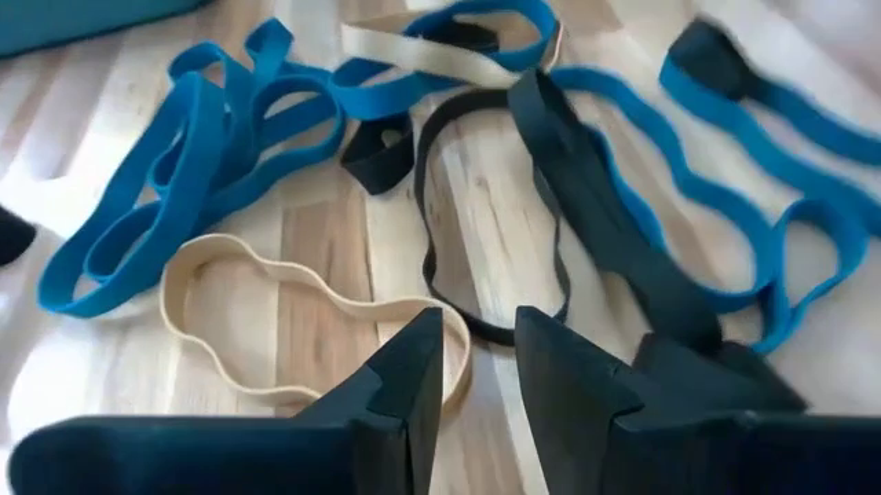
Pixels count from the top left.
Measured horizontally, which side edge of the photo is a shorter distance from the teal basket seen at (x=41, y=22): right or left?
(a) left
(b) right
(a)
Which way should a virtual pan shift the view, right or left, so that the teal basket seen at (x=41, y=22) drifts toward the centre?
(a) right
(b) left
(b)
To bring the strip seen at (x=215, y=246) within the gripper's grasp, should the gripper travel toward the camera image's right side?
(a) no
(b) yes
(a)
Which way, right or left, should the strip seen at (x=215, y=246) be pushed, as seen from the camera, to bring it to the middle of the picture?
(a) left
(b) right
(b)
